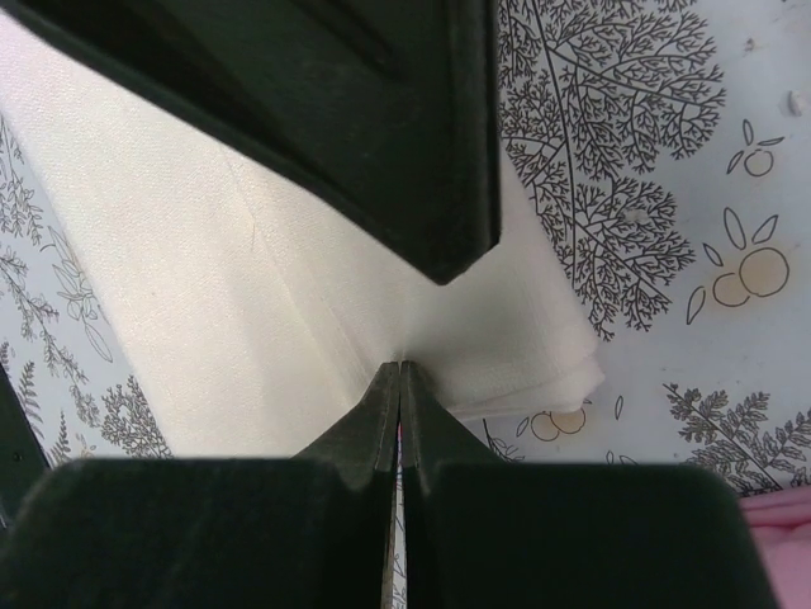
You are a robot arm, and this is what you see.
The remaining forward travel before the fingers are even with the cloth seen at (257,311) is 2.4 cm.
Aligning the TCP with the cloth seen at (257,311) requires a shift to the left.
